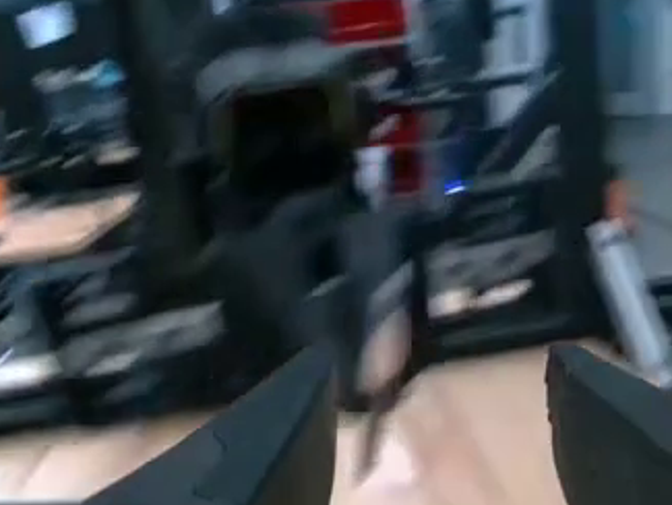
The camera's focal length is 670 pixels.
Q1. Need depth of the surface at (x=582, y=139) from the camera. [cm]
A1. Around 55.2 centimetres.

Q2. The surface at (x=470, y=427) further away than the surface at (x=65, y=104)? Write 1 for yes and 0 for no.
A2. 0

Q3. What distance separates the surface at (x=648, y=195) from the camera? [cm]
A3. Around 396.2 centimetres.

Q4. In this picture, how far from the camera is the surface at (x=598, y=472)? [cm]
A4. Around 8.3 centimetres.

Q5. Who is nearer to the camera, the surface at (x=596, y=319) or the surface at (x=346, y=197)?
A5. The surface at (x=346, y=197).

